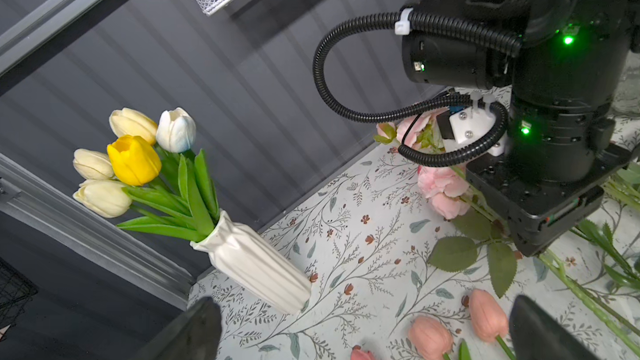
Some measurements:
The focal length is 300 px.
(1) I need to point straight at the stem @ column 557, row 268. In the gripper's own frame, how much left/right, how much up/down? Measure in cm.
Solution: 20.5 cm to the right and 16.2 cm down
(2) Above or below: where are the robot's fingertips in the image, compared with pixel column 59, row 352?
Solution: above
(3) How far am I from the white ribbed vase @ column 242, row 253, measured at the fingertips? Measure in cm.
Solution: 32.6 cm
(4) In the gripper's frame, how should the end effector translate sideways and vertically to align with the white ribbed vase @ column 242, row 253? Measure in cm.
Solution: 14.9 cm to the left and 19.8 cm down
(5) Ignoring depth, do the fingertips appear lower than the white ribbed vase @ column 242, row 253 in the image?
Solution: yes
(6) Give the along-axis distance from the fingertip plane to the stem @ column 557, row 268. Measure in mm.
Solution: 158 mm
